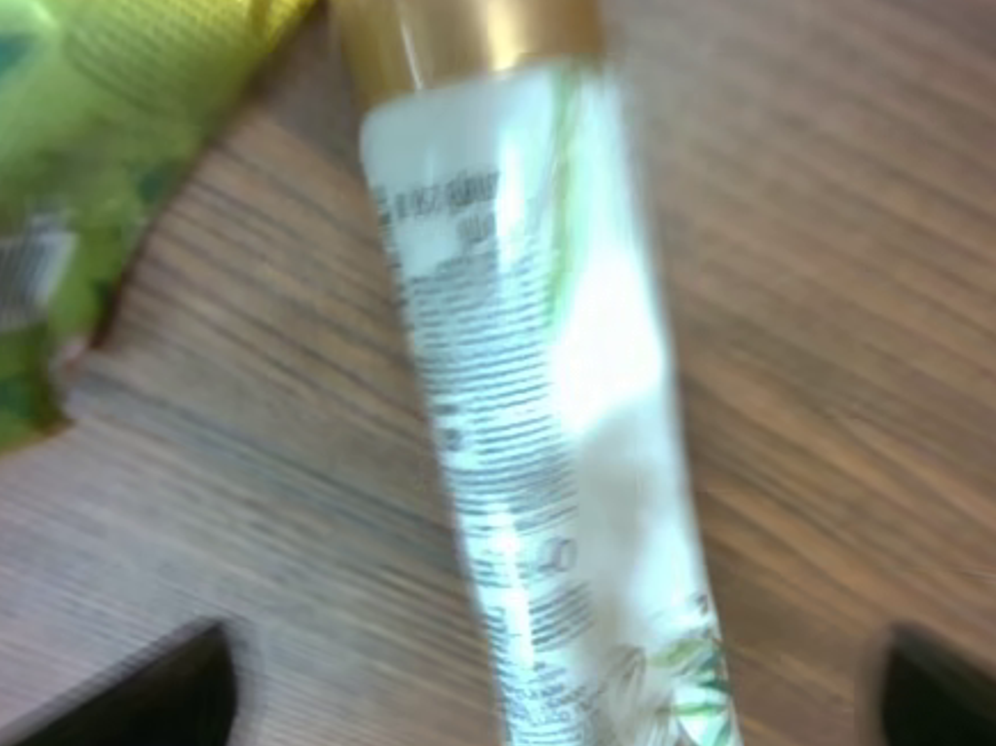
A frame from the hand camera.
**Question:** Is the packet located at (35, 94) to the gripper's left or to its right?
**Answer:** left

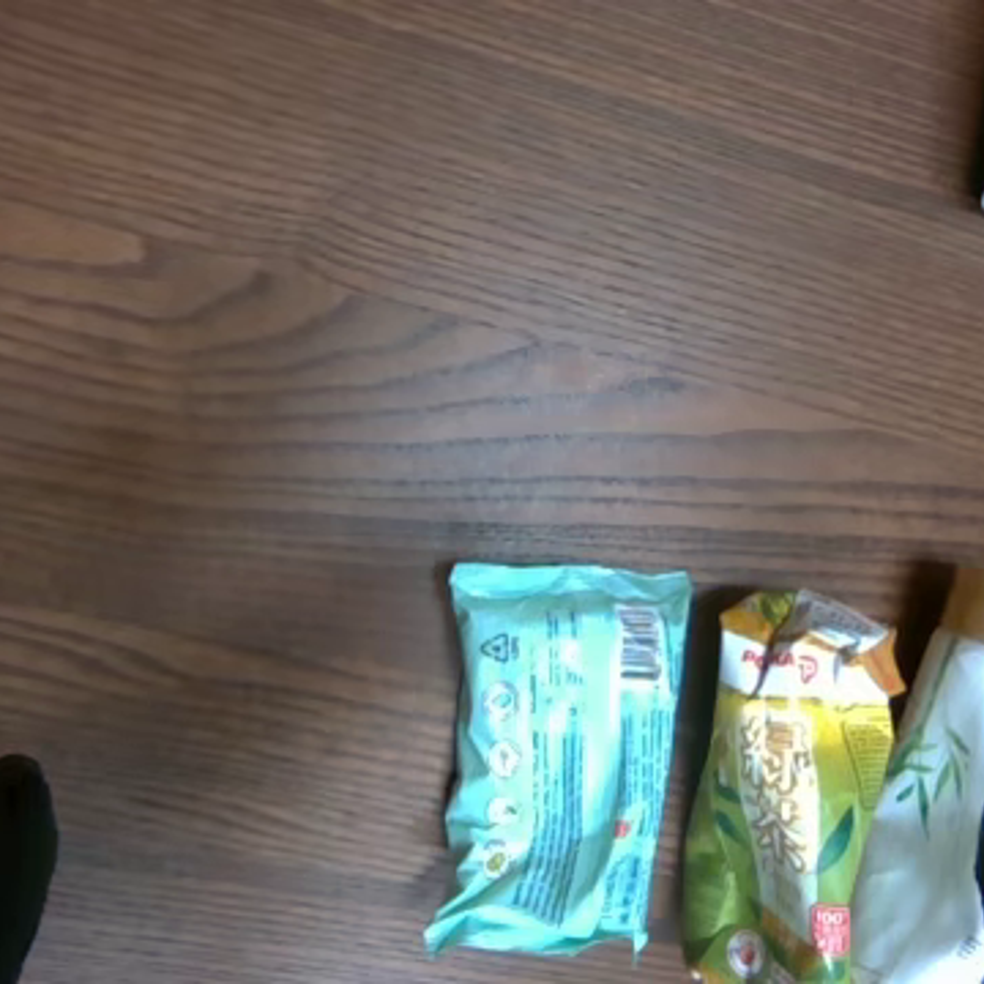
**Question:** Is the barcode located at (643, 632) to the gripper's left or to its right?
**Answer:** right

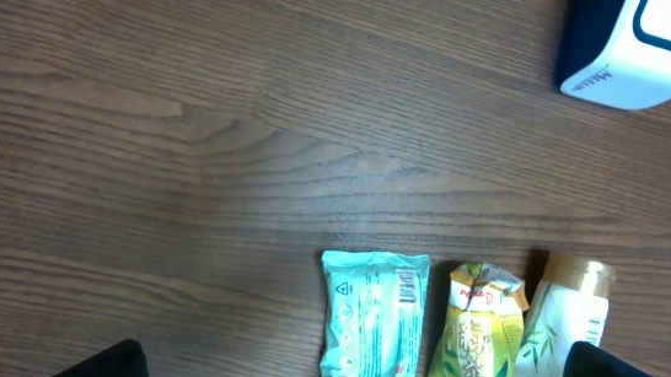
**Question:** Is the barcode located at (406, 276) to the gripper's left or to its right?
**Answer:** right

